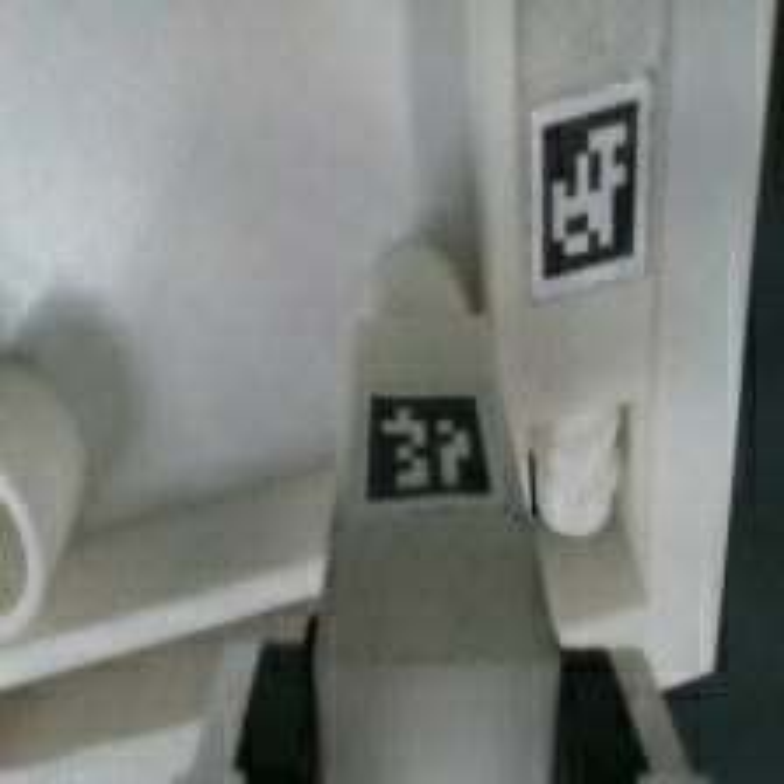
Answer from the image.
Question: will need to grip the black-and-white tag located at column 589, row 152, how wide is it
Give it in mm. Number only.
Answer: 25

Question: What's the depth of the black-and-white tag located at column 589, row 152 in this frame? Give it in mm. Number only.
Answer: 118

